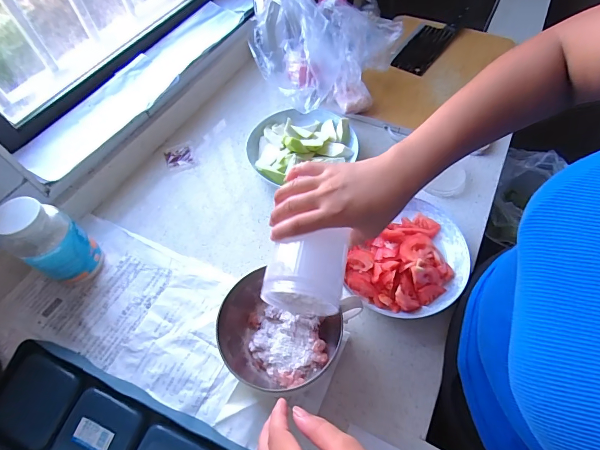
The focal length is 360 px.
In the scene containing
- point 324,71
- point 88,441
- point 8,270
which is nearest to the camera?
point 88,441

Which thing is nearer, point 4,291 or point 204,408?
point 204,408

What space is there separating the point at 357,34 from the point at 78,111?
51.1cm

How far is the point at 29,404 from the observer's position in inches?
17.47

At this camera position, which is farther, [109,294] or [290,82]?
[290,82]

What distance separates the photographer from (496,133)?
33.7 cm

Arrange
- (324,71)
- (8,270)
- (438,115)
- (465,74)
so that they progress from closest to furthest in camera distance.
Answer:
(438,115) → (8,270) → (324,71) → (465,74)

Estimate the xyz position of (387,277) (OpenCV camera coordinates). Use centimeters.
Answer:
(12.1, 7.2, 48.6)

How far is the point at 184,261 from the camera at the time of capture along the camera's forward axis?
0.551m

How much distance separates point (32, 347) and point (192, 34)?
633 millimetres

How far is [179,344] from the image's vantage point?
0.483m

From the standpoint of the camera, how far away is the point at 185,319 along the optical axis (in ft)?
1.646

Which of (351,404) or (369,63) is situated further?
(369,63)

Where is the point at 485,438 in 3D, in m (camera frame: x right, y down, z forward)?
(0.195, 0.224, 0.374)

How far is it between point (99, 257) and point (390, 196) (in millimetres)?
443

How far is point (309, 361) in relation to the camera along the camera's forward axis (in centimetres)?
42.0

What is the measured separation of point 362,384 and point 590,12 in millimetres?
451

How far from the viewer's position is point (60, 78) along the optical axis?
0.729 m

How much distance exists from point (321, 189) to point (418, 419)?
30.6 centimetres

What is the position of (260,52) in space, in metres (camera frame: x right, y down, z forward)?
(-0.072, -0.321, 0.657)

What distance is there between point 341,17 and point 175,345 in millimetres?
587

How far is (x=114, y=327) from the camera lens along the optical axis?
0.504 meters

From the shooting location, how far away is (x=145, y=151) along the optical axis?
2.177ft
